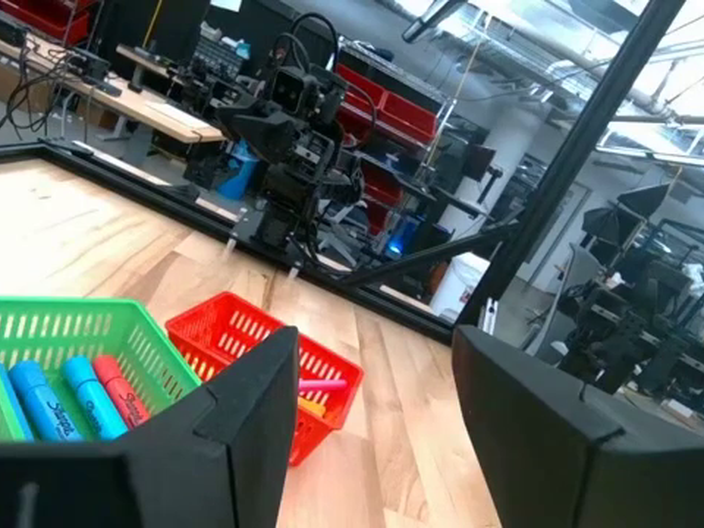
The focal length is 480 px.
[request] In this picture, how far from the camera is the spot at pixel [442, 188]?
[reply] 4210 mm
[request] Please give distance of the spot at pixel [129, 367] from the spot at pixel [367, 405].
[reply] 257 mm
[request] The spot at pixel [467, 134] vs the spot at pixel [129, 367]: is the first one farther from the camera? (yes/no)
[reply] Yes
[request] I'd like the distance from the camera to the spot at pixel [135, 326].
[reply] 346 mm
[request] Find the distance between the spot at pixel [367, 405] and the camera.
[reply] 507 mm
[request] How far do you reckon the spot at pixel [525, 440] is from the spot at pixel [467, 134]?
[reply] 4825 mm
